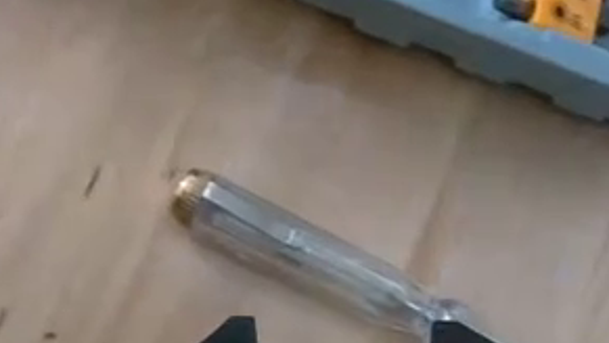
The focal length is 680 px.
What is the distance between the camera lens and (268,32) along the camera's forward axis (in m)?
0.165

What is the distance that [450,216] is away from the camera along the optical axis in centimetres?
16.1

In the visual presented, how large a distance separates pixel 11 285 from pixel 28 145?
0.101ft

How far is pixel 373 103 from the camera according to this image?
0.165m

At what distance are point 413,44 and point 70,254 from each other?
9.6 cm

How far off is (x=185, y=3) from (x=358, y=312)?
83mm

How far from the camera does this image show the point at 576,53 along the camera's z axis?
15.2 centimetres

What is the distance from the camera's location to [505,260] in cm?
16.1

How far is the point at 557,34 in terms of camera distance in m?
0.153

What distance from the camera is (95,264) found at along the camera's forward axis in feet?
0.470

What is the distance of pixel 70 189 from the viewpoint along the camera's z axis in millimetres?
147

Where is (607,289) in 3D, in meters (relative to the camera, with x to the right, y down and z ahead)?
(0.073, 0.029, 0.164)

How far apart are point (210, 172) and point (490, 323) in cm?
7.3

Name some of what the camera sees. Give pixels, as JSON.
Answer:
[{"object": "clear-handled screwdriver", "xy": [304, 256]}]

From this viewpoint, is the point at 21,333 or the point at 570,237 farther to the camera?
the point at 570,237

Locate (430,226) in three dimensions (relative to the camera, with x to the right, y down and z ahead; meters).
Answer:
(0.029, 0.013, 0.160)
